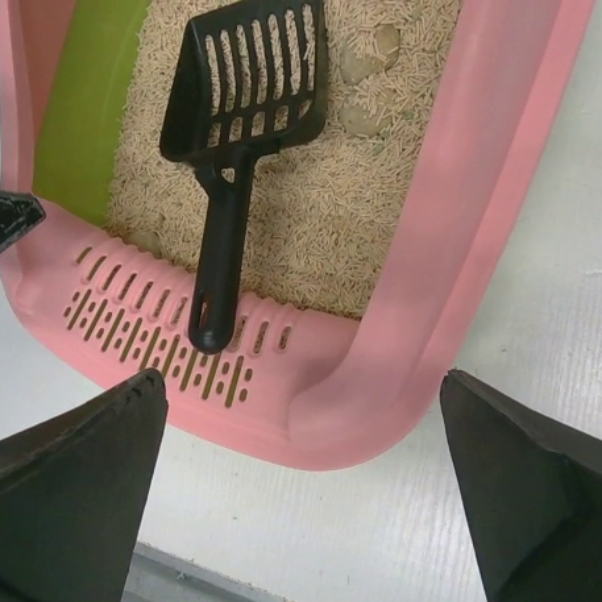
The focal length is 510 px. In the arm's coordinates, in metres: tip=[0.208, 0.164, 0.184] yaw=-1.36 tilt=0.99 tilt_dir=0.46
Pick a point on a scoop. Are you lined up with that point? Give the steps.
Scoop: at (249, 84)
Where the gripper would land if lowered vertically: (367, 370)
Offset right in the image ≈ -0.086 m
Offset up in the image ≈ 0.171 m
Image right, in the arm's axes = (cos(yaw), sin(yaw)) = (cos(-1.36), sin(-1.36)) = (0.209, -0.978)
Image up, in the arm's axes = (-sin(yaw), cos(yaw)) = (0.978, 0.209)
Move = offset right × image right + offset up × image up = -0.086 × (0.209, -0.978) + 0.171 × (0.978, 0.209) = (0.149, 0.120) m
New position = tip + move = (0.208, 0.164) + (0.149, 0.120) = (0.357, 0.284) m
Distance to move = √(0.149² + 0.120²) = 0.191 m
Lined up (within 0.02 m)? 0.191 ≥ 0.02, so no
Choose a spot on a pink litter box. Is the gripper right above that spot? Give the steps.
Pink litter box: at (311, 389)
Where the gripper would land if lowered vertically: (367, 370)
Offset right in the image ≈ -0.025 m
Offset up in the image ≈ -0.009 m
Image right, in the arm's axes = (cos(yaw), sin(yaw)) = (cos(-1.36), sin(-1.36)) = (0.209, -0.978)
Image up, in the arm's axes = (-sin(yaw), cos(yaw)) = (0.978, 0.209)
Move = offset right × image right + offset up × image up = -0.025 × (0.209, -0.978) + (-0.009) × (0.978, 0.209) = (-0.014, 0.023) m
New position = tip + move = (0.208, 0.164) + (-0.014, 0.023) = (0.194, 0.187) m
Distance to move = √((-0.014)² + 0.023²) = 0.027 m
Lined up (within 0.02 m)? 0.027 ≥ 0.02, so no
